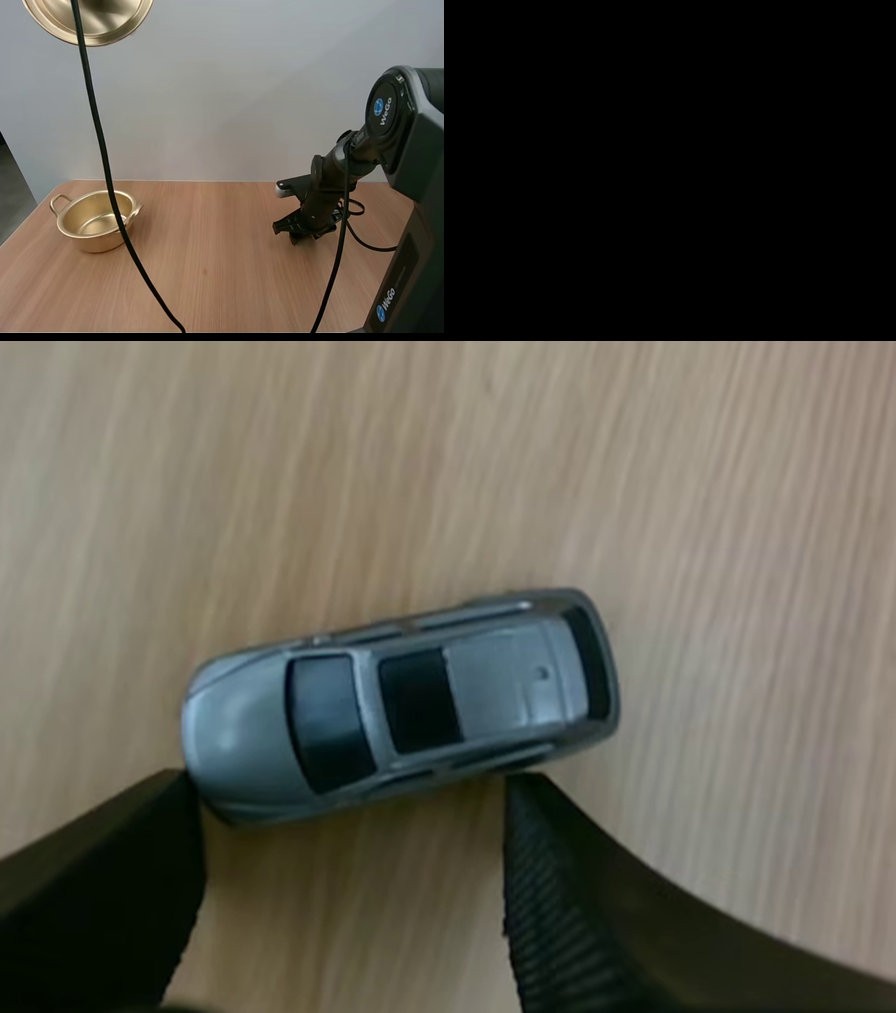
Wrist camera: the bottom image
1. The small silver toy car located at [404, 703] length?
65 mm
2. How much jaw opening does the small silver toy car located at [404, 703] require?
25 mm
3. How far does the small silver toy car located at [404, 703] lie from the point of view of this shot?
107 mm
